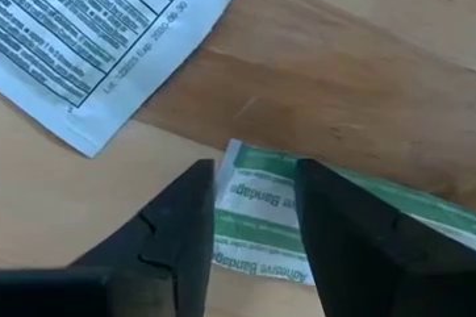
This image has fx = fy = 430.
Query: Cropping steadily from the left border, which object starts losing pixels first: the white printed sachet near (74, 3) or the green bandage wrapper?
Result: the white printed sachet
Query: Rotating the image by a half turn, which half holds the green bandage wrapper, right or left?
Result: left
